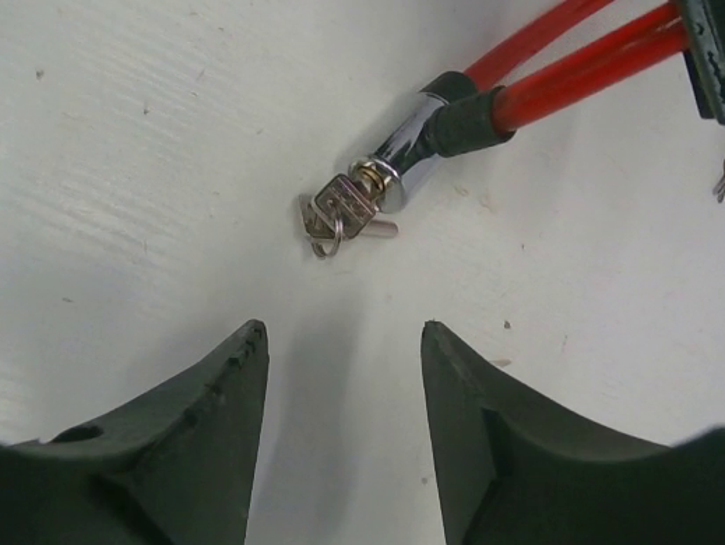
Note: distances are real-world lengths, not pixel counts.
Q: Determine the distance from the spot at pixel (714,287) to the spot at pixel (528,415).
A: The direct distance between the spot at pixel (714,287) and the spot at pixel (528,415) works out to 28.9 centimetres.
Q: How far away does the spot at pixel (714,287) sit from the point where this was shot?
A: From the viewpoint of this photo, the spot at pixel (714,287) is 31.3 centimetres away.
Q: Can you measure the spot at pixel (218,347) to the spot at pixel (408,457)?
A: The distance from the spot at pixel (218,347) to the spot at pixel (408,457) is 11.5 centimetres.
